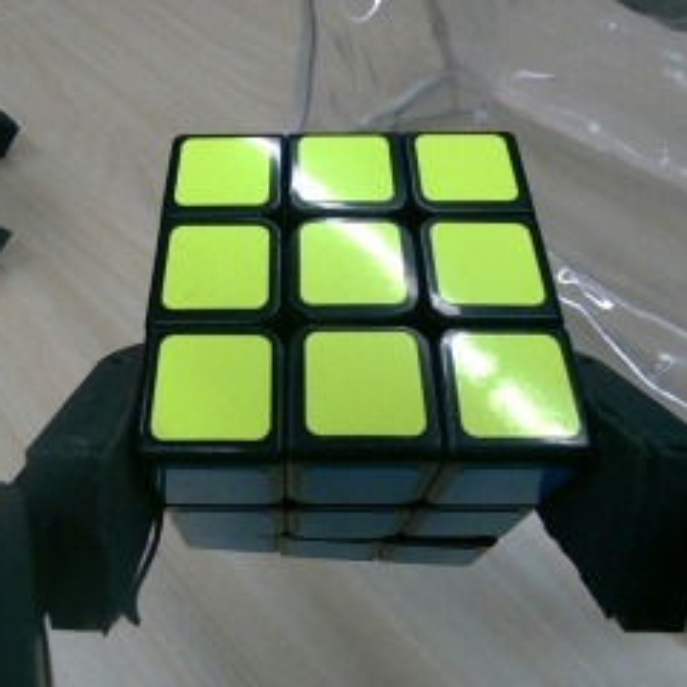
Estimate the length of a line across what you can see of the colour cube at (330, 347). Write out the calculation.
Real size ≈ 5.5 cm
Opposite edges: (147, 347), (568, 347)
Apparent size = 568 - 147 = 421 px
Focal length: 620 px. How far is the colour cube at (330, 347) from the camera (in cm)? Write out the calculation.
Distance from the camera = focal length · real size / apparent size = 620 · 5.5 / 421 = 8.1 cm
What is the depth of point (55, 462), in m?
0.066
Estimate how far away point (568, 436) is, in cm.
7.5
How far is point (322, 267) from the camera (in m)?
0.087
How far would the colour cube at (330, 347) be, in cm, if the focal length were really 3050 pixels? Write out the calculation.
Distance from the camera = focal length · real size / apparent size = 3050 · 5.5 / 421 = 39.8 cm
